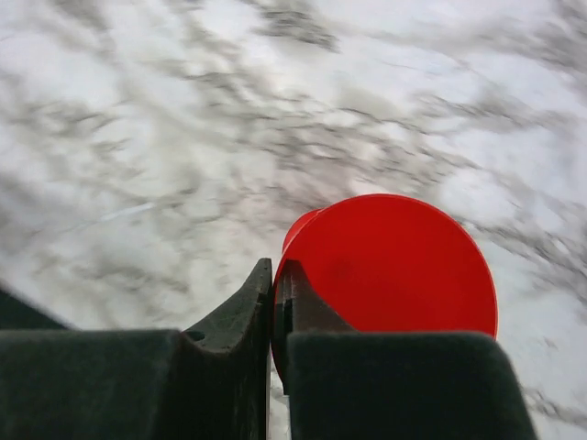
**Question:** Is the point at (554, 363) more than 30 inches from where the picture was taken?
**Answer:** no

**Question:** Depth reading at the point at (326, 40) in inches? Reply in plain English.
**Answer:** Maybe 11.7 inches.

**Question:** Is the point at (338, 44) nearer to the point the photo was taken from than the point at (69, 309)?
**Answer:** yes

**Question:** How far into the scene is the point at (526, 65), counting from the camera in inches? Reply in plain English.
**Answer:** 11.2 inches from the camera.

